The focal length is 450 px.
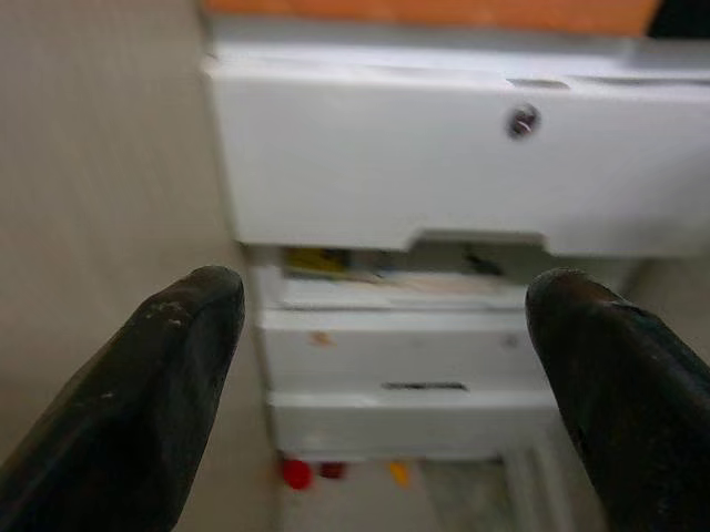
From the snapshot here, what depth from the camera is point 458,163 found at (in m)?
0.326

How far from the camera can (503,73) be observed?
0.294 m

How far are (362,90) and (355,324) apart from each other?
0.855 ft

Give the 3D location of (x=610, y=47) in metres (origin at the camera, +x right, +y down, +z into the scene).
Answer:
(0.165, -0.145, 0.293)

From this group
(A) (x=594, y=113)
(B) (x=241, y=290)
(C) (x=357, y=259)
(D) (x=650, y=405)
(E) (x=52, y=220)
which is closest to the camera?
(D) (x=650, y=405)

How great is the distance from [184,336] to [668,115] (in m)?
0.357

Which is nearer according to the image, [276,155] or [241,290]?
[241,290]

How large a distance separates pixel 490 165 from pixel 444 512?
2.324 ft

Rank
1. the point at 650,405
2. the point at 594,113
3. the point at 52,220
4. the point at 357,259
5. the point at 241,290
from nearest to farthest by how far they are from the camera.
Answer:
1. the point at 650,405
2. the point at 241,290
3. the point at 52,220
4. the point at 594,113
5. the point at 357,259

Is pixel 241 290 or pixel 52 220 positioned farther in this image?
pixel 52 220

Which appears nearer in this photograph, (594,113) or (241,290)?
(241,290)

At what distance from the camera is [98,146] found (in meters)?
0.190

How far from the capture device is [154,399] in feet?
0.200

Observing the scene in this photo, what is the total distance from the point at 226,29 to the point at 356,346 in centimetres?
33.6

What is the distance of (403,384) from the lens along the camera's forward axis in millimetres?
565

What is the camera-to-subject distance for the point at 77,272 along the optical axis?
18.1 cm

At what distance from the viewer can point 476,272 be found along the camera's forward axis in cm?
47.7

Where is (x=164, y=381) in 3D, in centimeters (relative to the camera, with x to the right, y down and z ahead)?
(-2.7, 1.6, 6.3)

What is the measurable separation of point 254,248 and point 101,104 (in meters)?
0.236

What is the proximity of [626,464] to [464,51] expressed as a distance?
28.3cm

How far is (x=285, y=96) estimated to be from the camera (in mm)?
289

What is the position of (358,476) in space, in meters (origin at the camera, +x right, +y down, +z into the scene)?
(0.003, 0.384, 0.839)

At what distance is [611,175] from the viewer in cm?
33.9
